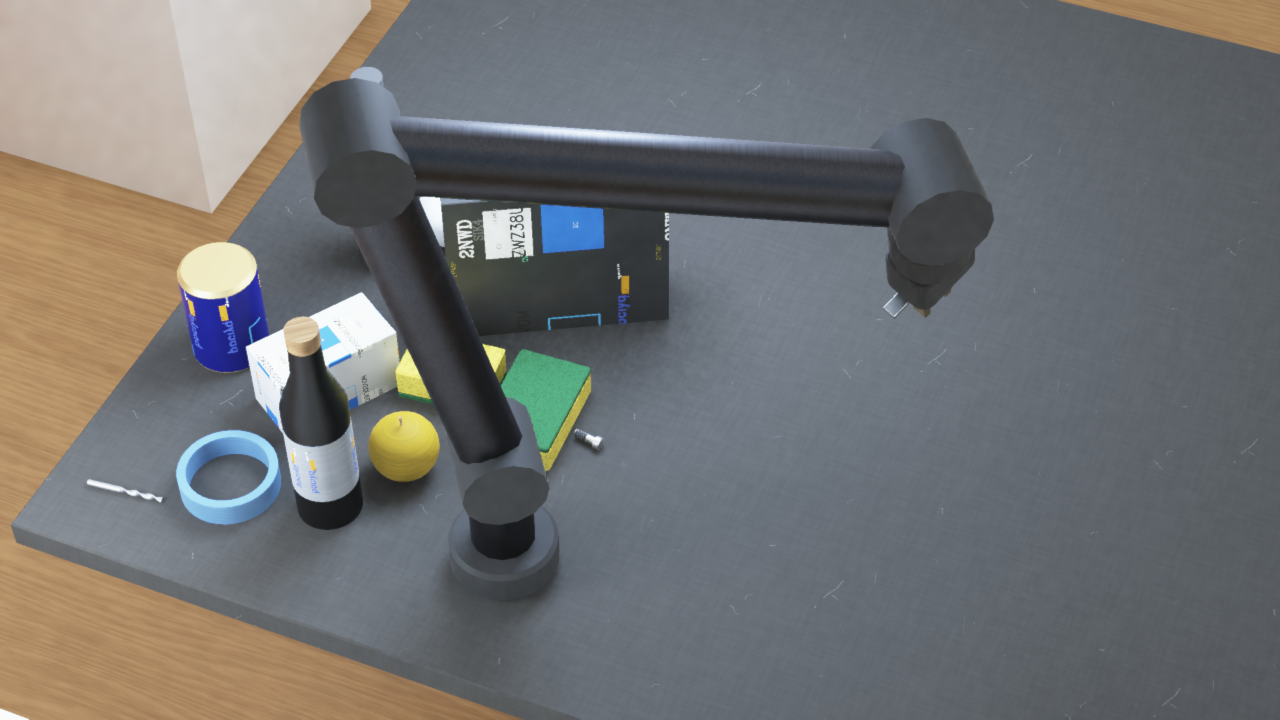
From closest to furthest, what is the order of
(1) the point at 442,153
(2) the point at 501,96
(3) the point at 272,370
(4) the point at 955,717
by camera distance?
(1) the point at 442,153
(4) the point at 955,717
(3) the point at 272,370
(2) the point at 501,96

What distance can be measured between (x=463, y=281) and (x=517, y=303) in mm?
61

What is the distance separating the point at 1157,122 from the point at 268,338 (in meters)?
0.973

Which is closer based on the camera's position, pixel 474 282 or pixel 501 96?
pixel 474 282

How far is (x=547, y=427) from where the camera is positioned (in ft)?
6.997

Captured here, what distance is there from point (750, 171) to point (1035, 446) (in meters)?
0.596

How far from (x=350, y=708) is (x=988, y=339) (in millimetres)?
1004

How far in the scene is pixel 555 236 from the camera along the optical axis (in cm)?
216.9

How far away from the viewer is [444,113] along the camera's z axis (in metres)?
2.479

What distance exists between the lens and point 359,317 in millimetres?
2173

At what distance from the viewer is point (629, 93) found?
8.199ft

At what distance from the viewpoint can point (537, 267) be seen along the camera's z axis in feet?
7.203

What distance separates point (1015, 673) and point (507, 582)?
17.47 inches

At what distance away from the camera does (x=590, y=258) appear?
2.195m

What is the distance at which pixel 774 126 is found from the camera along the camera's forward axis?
2461 millimetres

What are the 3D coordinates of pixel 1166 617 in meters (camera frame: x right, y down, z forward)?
(0.459, 0.224, 2.020)

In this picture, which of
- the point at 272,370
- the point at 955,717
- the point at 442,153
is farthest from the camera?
the point at 272,370

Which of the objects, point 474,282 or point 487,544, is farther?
point 474,282

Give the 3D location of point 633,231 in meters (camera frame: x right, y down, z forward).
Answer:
(-0.006, -0.121, 2.175)

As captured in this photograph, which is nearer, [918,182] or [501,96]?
[918,182]

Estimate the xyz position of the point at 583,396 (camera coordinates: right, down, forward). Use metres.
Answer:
(-0.053, 0.034, 2.183)

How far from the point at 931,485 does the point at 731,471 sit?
0.602 feet

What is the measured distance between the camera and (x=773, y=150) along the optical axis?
169.0cm
